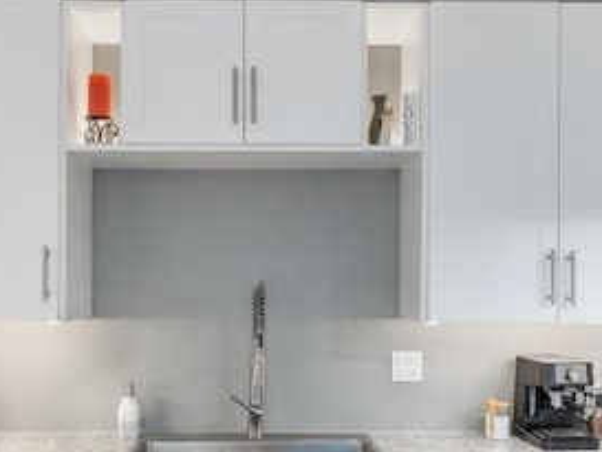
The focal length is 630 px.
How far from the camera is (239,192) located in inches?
93.1

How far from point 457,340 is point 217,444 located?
960 millimetres

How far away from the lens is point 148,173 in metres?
2.34

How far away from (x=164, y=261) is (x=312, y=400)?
2.46ft

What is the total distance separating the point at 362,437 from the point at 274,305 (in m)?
0.57

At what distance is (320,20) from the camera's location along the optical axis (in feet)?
6.86

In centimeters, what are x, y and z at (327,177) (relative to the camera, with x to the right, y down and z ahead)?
(9, -17, 239)

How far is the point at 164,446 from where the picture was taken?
214 cm

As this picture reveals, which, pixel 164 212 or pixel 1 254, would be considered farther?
pixel 164 212

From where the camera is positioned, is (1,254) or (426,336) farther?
(426,336)

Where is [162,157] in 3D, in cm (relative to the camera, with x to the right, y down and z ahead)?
(-47, -22, 214)

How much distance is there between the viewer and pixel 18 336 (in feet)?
7.36

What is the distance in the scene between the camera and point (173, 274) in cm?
232

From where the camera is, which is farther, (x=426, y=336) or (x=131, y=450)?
(x=426, y=336)

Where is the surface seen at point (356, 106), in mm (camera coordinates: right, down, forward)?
(167, -366, 2069)

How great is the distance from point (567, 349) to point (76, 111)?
1962 mm

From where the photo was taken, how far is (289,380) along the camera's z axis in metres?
2.30

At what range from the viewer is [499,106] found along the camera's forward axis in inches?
83.1

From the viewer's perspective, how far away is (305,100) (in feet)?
6.76

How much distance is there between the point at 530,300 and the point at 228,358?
1.06 meters

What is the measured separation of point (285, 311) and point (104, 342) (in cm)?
68
